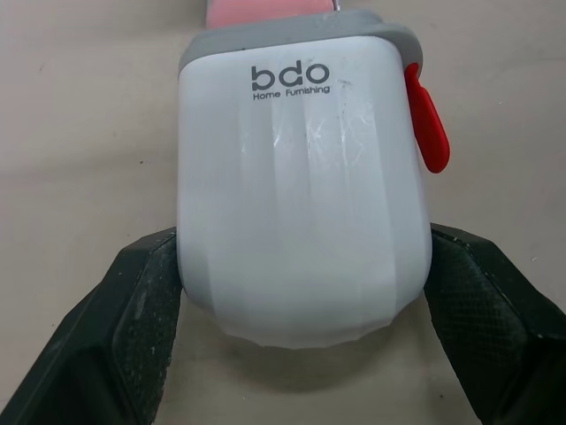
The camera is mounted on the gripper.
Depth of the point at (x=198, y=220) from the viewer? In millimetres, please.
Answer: roughly 79 mm
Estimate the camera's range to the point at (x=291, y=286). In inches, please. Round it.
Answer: roughly 3 in
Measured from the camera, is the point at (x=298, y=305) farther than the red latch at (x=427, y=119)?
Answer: no
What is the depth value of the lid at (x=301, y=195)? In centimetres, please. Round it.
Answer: roughly 8 cm
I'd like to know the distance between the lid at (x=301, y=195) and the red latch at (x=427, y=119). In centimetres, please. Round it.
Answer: roughly 5 cm
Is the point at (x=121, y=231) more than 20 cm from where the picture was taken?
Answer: no
